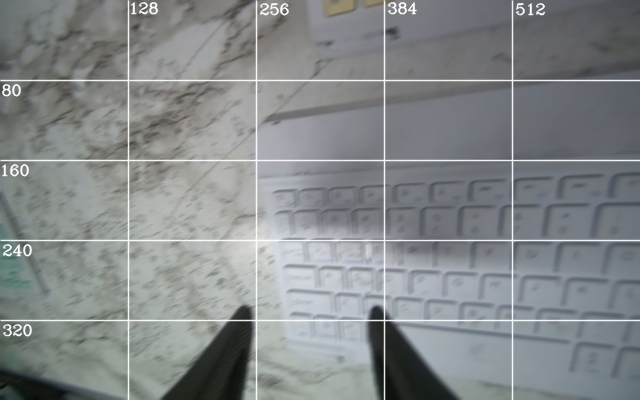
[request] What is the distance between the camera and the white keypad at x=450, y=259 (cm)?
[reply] 12.0
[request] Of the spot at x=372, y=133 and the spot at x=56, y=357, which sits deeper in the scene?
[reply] spot at x=56, y=357
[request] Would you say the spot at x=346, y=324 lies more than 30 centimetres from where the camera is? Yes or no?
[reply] no
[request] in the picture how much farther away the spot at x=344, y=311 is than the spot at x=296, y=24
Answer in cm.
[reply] 3.5
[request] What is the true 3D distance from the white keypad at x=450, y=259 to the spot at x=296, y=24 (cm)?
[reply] 13.8
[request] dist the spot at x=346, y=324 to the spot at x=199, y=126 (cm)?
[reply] 15.2
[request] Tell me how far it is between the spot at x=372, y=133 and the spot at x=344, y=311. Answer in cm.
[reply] 10.5
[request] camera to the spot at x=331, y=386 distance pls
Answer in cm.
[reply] 16.6
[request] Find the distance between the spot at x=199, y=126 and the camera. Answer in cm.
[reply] 13.9
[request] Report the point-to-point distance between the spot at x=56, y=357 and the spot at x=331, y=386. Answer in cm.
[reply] 34.5
